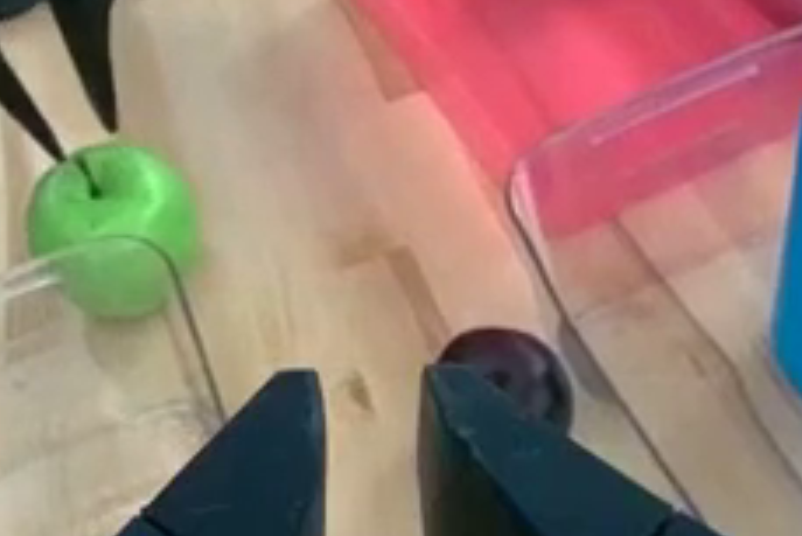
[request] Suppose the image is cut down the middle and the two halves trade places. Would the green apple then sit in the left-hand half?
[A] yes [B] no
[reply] [B] no
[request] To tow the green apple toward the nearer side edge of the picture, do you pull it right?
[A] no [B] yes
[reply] [A] no
